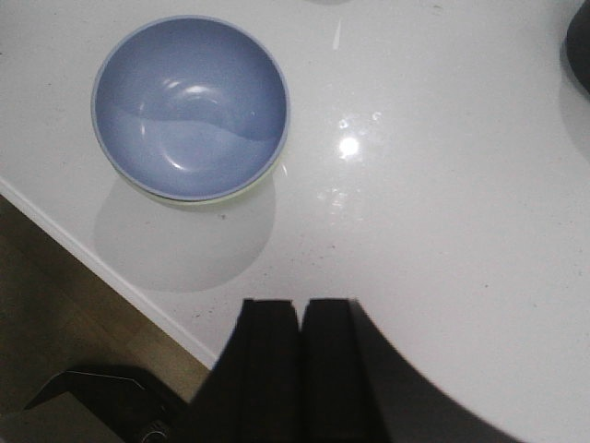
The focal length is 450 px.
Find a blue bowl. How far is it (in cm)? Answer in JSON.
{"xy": [191, 101], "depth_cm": 37.3}
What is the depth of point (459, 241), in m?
0.360
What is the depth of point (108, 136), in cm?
31.8
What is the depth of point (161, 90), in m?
0.361
